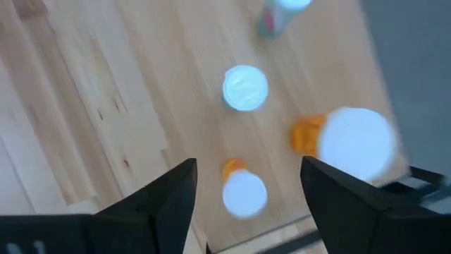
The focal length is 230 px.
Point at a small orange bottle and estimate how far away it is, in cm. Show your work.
Pixel: (243, 190)
Endpoints: (222, 189), (265, 188)
Span in the image = √((265 - 222)² + (189 - 188)²) = 43 px
True span ≈ 2.6 cm
Depth = focal length × true span / span in the image = 230 × 2.6 / 43 = 13.9 cm
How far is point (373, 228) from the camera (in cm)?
6.0
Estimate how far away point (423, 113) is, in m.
1.243
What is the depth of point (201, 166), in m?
0.190
